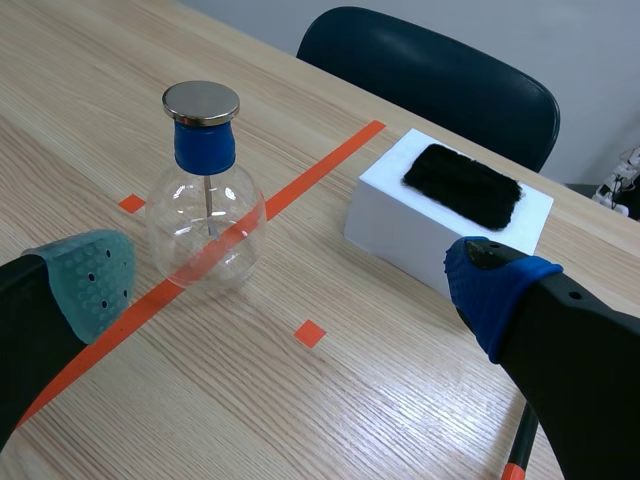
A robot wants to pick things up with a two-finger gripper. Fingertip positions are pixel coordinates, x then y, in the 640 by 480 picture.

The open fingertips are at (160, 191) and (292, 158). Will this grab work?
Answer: No

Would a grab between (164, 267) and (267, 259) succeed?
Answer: No

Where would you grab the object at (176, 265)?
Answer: [[151, 153], [257, 149]]

